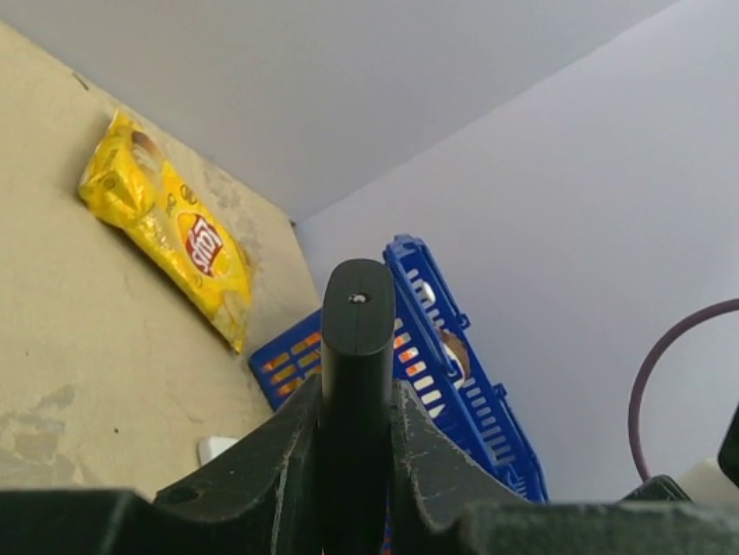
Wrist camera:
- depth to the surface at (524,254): 87 cm
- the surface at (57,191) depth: 47 cm
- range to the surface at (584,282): 83 cm
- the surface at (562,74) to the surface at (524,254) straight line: 32 cm
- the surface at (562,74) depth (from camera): 92 cm
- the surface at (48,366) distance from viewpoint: 37 cm
